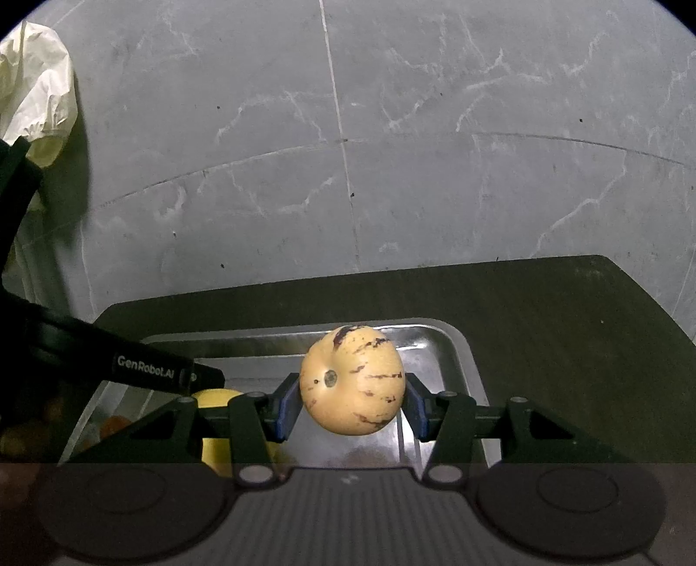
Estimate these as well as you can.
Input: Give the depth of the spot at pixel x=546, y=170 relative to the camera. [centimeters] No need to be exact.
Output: 27 cm
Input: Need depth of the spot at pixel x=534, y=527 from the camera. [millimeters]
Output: 37 mm
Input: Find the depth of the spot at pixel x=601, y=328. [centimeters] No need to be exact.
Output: 24 cm
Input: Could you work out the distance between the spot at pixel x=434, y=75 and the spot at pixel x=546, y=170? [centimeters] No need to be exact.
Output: 15 cm
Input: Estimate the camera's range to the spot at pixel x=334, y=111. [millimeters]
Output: 249 mm
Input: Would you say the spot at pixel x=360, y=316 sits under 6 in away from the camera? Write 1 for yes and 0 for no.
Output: 0
